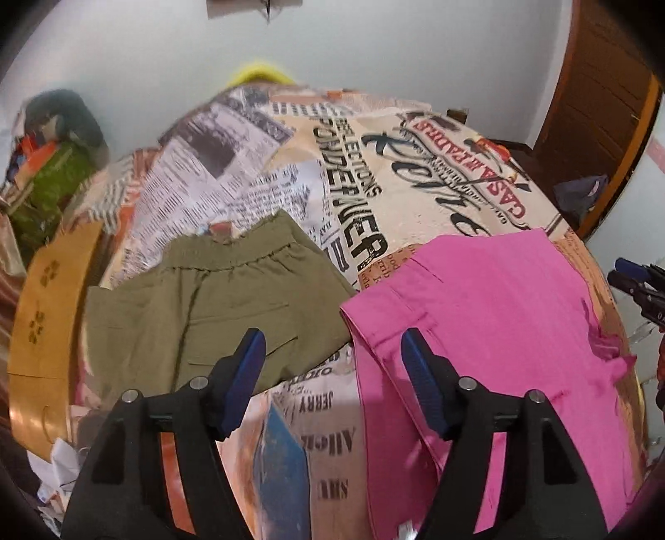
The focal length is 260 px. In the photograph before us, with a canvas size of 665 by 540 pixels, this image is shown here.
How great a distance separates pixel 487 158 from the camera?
0.345 m

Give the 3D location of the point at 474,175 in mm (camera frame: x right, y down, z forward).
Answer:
(218, -143, 331)

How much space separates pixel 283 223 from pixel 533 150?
2318 mm

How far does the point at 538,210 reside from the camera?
0.293 meters

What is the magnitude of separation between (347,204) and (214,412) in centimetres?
27.3

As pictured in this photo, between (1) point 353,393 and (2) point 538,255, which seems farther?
(2) point 538,255

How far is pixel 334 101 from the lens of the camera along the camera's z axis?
0.425 meters

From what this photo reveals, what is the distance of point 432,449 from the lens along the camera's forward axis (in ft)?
0.354

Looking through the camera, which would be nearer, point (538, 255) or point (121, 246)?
point (538, 255)

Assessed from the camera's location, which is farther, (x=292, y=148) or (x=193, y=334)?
(x=292, y=148)

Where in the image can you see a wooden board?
(42, 312)

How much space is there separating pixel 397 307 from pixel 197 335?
19.1 centimetres

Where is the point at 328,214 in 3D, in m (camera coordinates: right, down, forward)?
(-0.006, -0.066, 0.311)

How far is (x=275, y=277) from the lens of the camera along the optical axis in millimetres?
269

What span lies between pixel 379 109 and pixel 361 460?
523mm

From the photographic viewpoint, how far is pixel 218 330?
0.755 feet

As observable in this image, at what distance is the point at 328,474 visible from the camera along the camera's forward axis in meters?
0.125

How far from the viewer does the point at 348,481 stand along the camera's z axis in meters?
0.116
